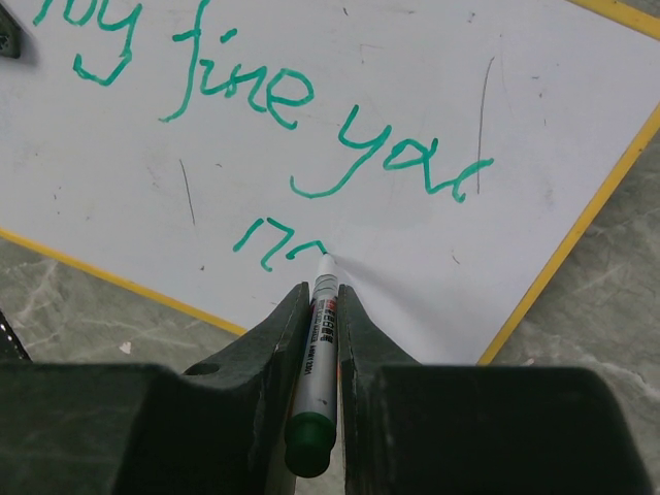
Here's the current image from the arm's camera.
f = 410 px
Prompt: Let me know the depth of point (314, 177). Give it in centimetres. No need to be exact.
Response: 19

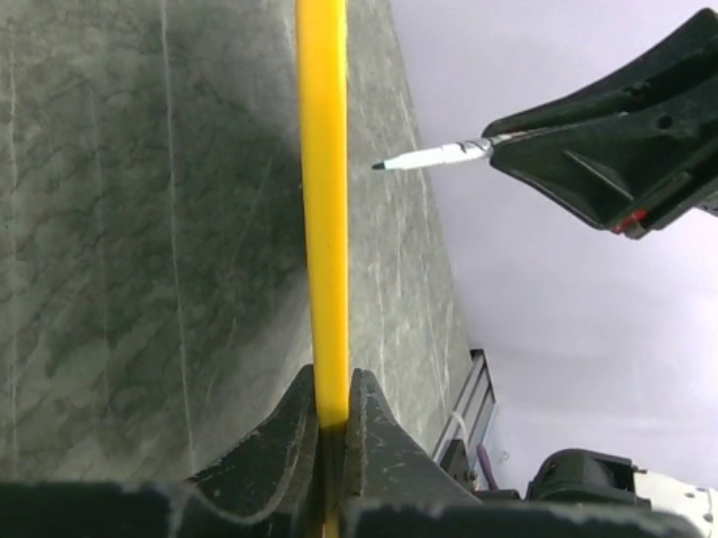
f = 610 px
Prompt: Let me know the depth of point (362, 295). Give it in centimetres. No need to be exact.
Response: 44

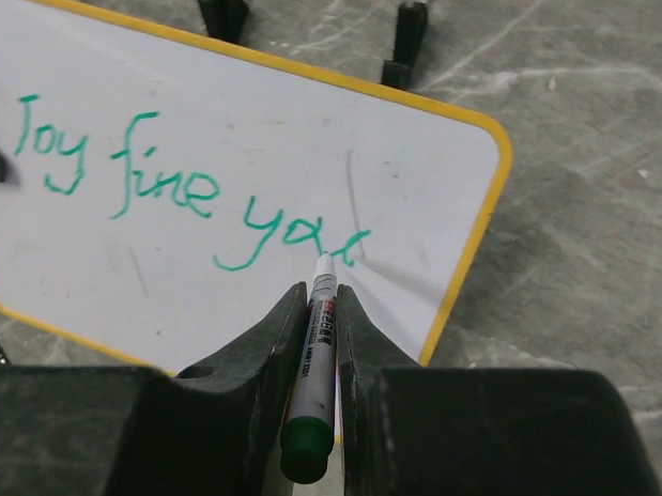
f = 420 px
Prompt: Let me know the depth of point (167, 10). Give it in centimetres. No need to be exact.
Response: 37

